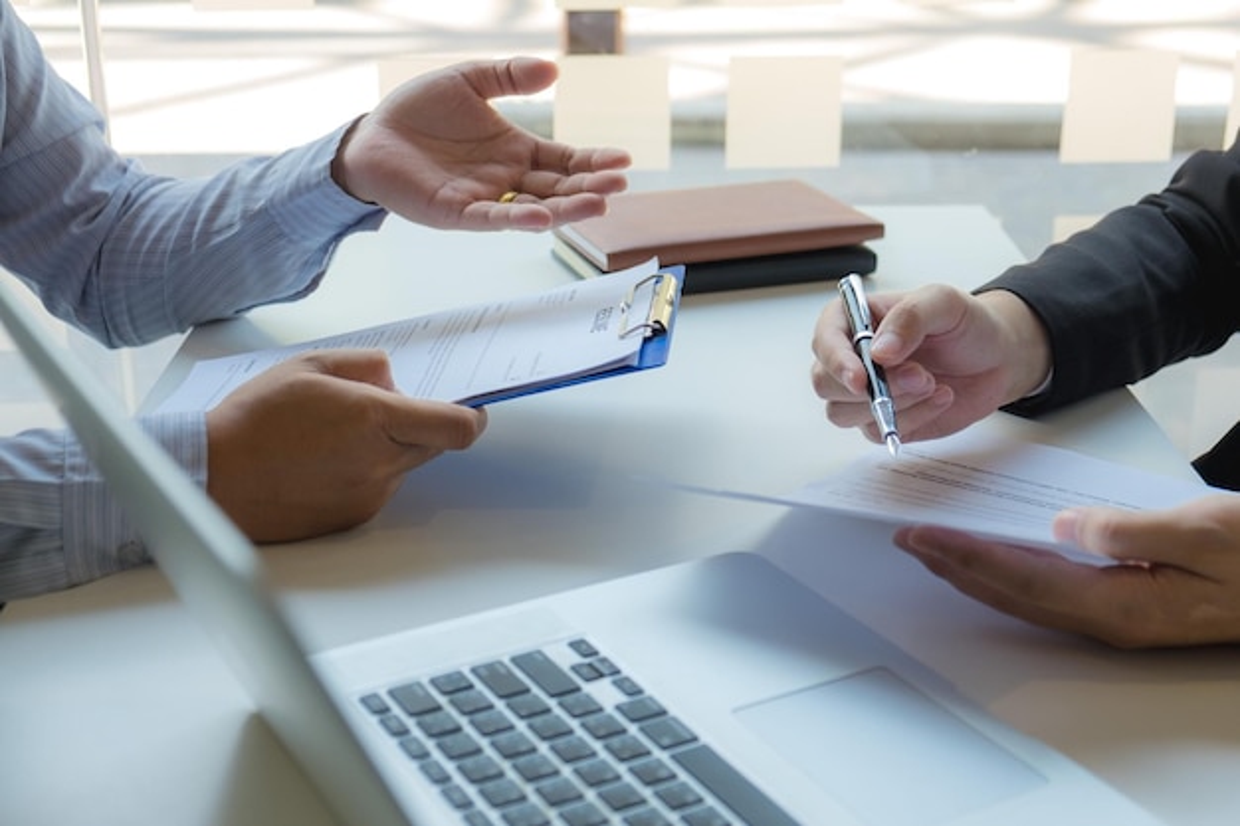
depth of the brown notebook = 1.59 m
depth of the pen at [872, 369] = 1.26 m
depth of the document on clipboard = 1.32 m
depth of pixel [311, 315] = 1.51 m
depth of pixel [965, 409] = 1.31 m
